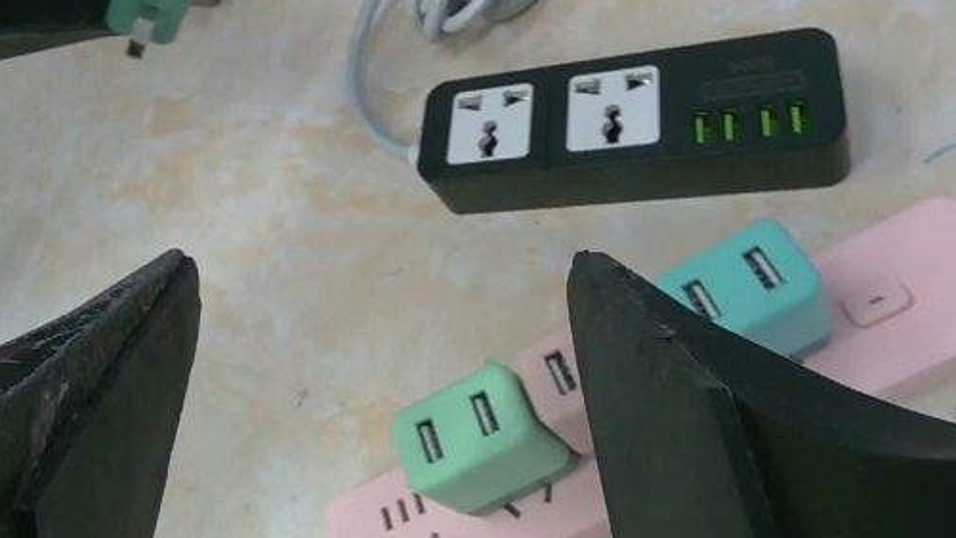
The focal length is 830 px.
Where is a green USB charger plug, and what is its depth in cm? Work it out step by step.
Position in the image: (479, 455)
Edge pixels: (407, 482), (534, 414)
Apparent span = √((534 − 407)² + (482 − 414)²) = 144 px
Actual span ≈ 4.1 cm
Distance = focal length × actual span / apparent span = 830 × 4.1 / 144 = 23.6 cm
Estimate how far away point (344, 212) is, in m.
0.382
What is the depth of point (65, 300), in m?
0.435
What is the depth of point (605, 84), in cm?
31.6
